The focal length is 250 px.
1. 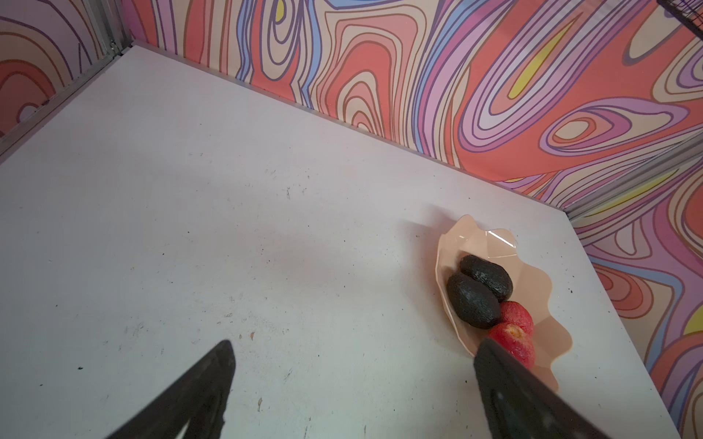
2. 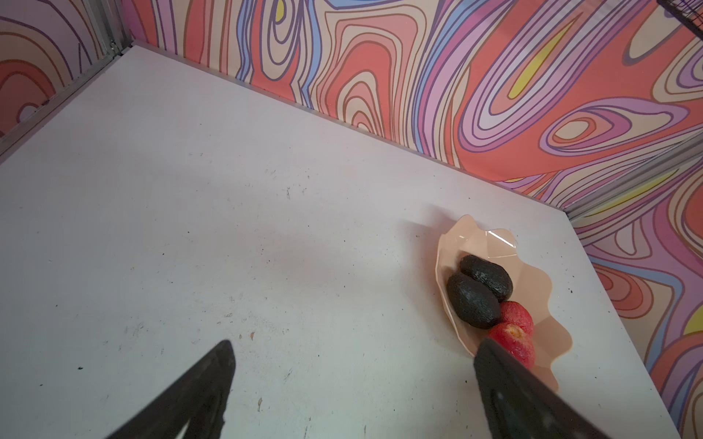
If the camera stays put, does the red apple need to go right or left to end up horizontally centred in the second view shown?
left
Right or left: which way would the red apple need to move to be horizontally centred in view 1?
left
